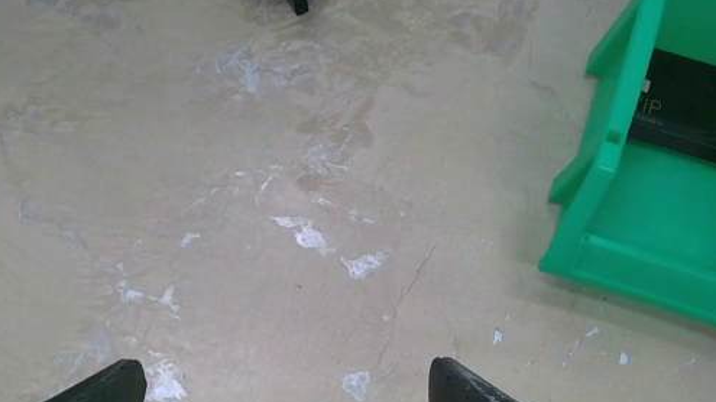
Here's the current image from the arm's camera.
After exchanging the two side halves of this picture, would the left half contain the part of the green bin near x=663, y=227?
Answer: yes
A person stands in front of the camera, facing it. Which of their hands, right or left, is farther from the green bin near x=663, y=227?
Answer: right
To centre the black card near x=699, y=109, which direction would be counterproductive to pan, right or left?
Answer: left
